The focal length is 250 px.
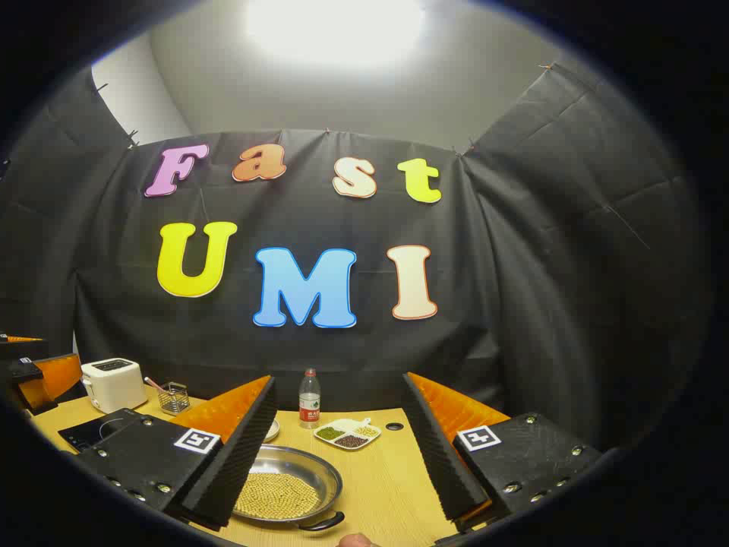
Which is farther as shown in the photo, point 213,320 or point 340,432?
point 213,320

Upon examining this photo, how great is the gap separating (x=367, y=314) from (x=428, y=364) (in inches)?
12.16

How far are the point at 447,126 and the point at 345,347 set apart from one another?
8.627 feet

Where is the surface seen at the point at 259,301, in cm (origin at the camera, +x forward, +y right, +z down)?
(76.3, -35.4, 10.9)

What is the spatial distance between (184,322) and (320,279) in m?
0.542

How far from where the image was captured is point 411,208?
0.958m

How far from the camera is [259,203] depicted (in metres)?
0.846

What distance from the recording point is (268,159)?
899 millimetres

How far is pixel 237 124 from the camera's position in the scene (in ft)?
6.415

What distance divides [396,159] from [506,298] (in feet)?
2.713

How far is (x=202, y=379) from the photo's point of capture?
64.8cm

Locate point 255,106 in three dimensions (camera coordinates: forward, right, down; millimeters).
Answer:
(1773, -1052, -2002)

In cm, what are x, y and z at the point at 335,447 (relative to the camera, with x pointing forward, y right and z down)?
(46.8, -5.7, 50.4)

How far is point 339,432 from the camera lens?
21.11 inches

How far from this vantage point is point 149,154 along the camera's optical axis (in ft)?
2.179

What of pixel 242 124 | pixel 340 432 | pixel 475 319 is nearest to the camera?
pixel 340 432

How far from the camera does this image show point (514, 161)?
2.500 ft

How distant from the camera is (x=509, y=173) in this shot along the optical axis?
2.612ft

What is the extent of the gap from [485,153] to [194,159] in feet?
4.458

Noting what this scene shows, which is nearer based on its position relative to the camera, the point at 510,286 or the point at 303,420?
the point at 303,420

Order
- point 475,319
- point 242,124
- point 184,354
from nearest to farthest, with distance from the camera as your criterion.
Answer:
point 184,354, point 475,319, point 242,124

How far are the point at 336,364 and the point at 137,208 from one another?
107.8 centimetres

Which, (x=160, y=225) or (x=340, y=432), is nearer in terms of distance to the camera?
(x=340, y=432)
